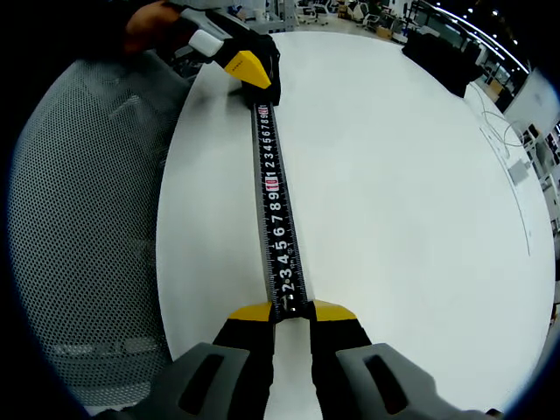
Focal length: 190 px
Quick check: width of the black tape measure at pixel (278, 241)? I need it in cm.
~2.5 centimeters
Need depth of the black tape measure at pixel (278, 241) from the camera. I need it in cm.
~13.0 centimeters
